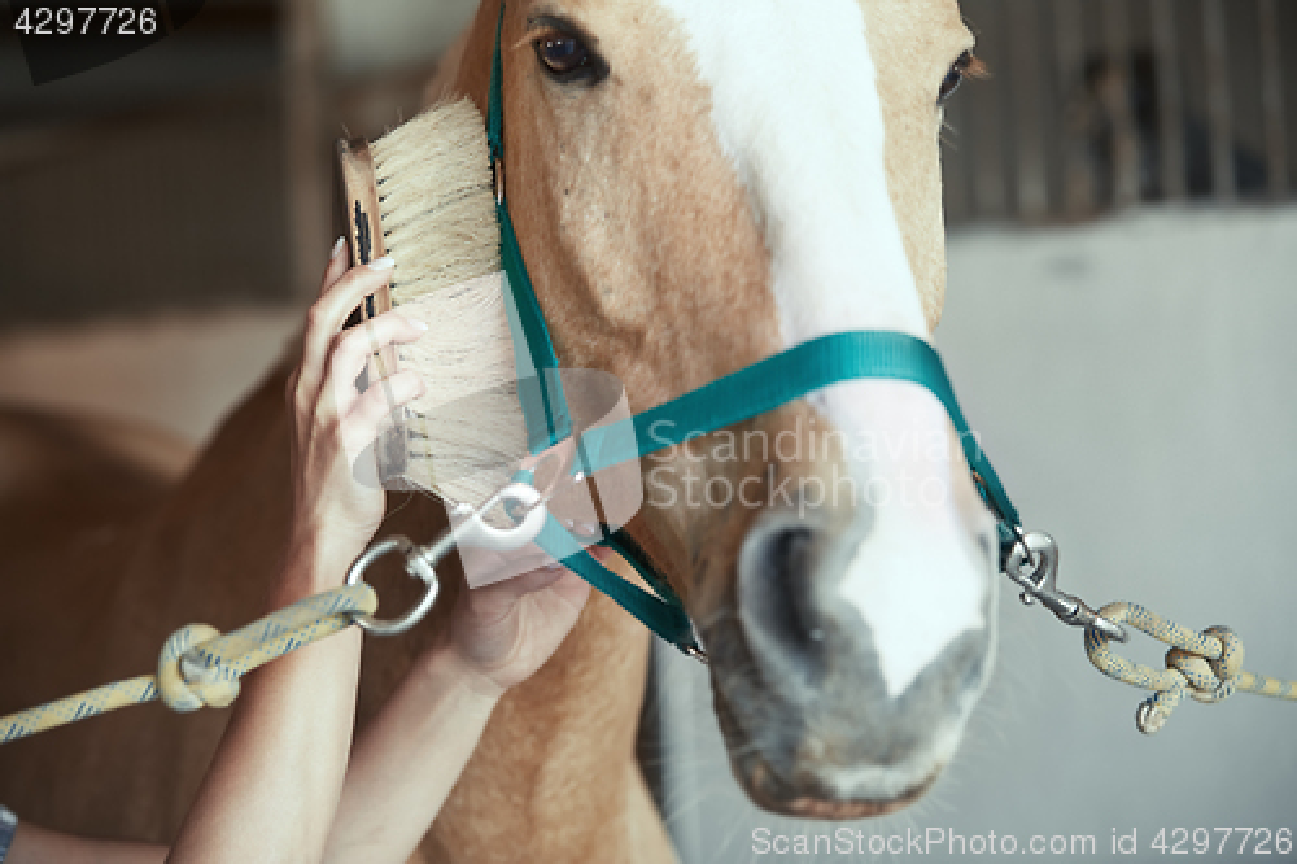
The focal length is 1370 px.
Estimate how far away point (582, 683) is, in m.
0.745
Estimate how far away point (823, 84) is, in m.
0.583
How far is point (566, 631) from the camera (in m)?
0.731
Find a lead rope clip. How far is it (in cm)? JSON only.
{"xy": [1046, 585], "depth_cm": 63.1}
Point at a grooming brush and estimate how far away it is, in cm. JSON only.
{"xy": [442, 291], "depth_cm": 70.1}
